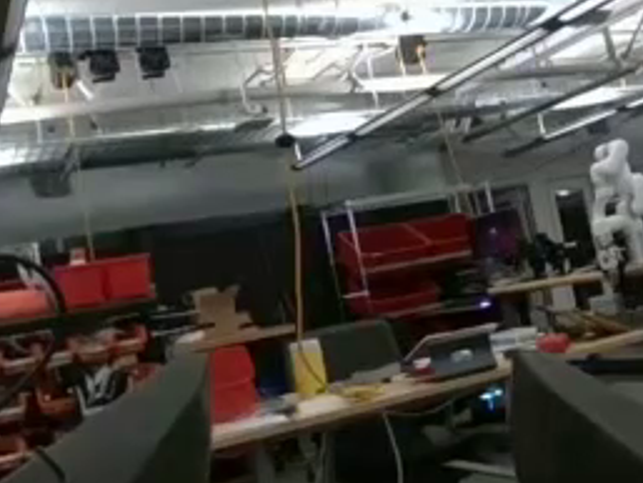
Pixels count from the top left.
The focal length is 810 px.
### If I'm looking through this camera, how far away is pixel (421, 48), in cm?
~517.3 centimetres.

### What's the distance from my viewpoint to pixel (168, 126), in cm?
~504.8 centimetres.

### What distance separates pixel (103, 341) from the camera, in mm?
~2228 millimetres.

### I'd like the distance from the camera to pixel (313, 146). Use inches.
~213.6 inches.

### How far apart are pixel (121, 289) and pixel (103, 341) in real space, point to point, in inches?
~6.1 inches.

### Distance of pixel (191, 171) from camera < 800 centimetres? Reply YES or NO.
YES.

